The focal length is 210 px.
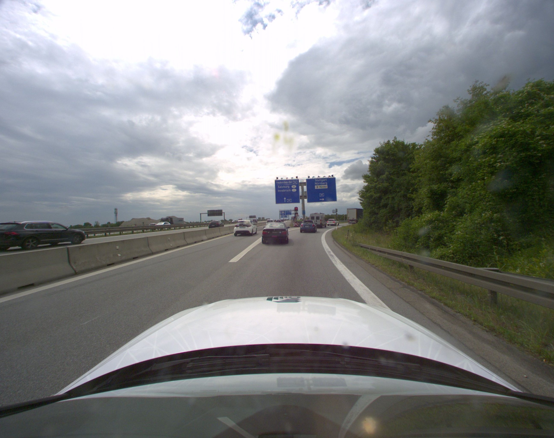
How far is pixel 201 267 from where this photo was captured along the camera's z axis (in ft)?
22.4

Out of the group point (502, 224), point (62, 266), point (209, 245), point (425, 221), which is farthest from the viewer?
point (209, 245)

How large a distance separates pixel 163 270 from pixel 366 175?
20.1 m

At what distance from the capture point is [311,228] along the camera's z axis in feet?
74.6

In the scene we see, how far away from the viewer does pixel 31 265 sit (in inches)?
204

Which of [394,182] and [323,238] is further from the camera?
[394,182]

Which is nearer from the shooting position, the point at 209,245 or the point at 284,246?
the point at 284,246

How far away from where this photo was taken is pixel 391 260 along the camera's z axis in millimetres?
6828

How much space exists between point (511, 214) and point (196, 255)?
1190 cm

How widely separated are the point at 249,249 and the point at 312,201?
129 ft

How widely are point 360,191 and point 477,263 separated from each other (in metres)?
15.5

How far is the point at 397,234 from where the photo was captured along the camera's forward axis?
1255 cm

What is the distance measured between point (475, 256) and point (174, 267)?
387 inches

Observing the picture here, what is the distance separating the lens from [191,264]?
24.1 feet

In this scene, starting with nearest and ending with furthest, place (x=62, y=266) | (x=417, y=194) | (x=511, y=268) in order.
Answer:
(x=511, y=268) → (x=62, y=266) → (x=417, y=194)

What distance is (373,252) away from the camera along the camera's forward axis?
8084 millimetres

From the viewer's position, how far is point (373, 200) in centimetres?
2013

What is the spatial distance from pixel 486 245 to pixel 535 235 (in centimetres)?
114

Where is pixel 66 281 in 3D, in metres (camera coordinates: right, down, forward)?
(-5.60, 1.64, 5.42)

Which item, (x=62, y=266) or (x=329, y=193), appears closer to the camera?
(x=62, y=266)

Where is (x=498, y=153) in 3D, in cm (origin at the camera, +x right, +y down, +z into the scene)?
(656, -193, 625)

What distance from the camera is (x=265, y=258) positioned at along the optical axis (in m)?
8.07

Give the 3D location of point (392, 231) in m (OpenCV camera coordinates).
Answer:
(7.29, 0.91, 13.49)
